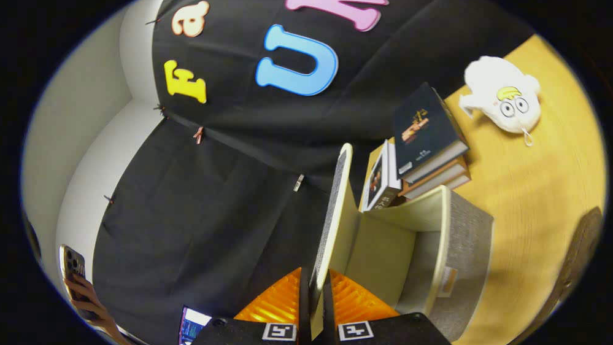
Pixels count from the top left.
As seen in the photo, which lies farther from the camera: the point at 247,154 or the point at 264,234? Format: JSON

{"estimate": "point at 247,154"}

What's the camera's distance to the storage box at 459,247 in millimetres? Format: JSON

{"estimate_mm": 157}

How far away does the point at 399,231 sit from the point where this was shot in millimetres? Format: JSON

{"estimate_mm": 358}

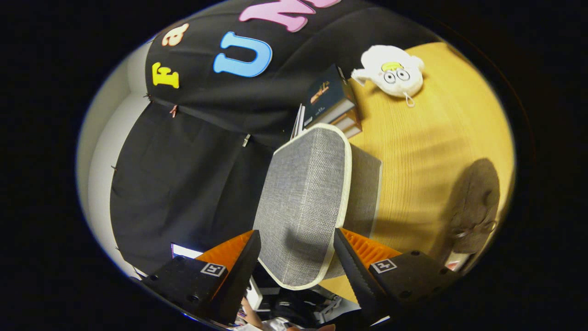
As seen in the photo, which lies farther from the camera: the point at 317,63 or the point at 412,225? Format: JSON

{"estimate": "point at 317,63"}

What's the camera's distance to the wooden table at 427,151 in millimetres? Format: JSON

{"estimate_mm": 196}

How far away does the point at 185,195 sit from the point where this was shot in millimetres? Format: JSON

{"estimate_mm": 802}

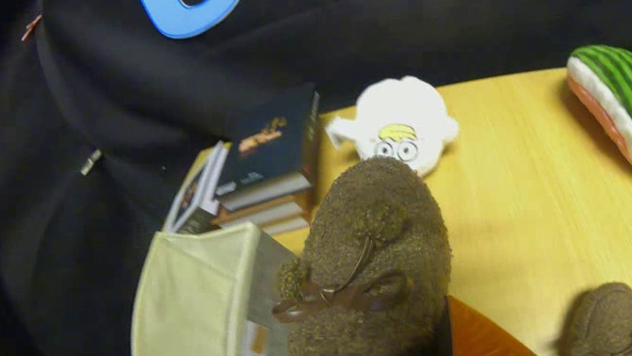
As seen in the photo, which lies farther from the camera: the point at 447,24 or the cream fabric storage box at 188,315? Format: JSON

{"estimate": "point at 447,24"}

What's the camera's distance to the point at 292,250 in millimetres? Format: JSON

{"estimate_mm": 489}

How far away does the wooden table at 556,202 sit from the point where this was shot in millimetres? Format: JSON

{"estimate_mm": 312}

